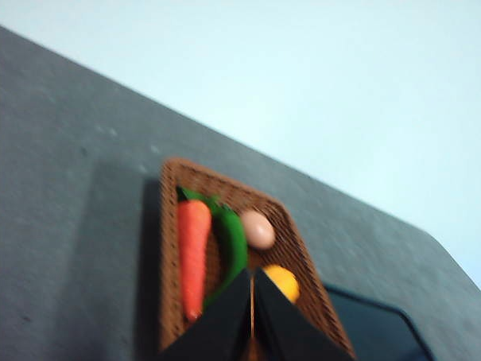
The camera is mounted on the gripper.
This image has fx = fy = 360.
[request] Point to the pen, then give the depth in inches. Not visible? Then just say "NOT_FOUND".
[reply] NOT_FOUND
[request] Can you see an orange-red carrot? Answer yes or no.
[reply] yes
